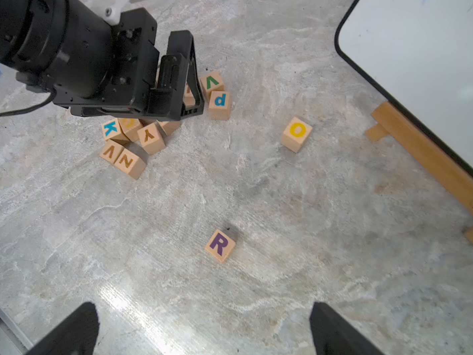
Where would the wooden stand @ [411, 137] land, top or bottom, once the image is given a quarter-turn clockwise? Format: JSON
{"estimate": "bottom"}
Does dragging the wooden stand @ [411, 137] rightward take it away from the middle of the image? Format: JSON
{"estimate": "yes"}
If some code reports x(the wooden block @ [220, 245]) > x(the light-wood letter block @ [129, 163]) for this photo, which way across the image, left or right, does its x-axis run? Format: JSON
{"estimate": "right"}
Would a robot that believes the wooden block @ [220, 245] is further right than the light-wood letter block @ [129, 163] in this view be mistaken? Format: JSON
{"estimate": "no"}
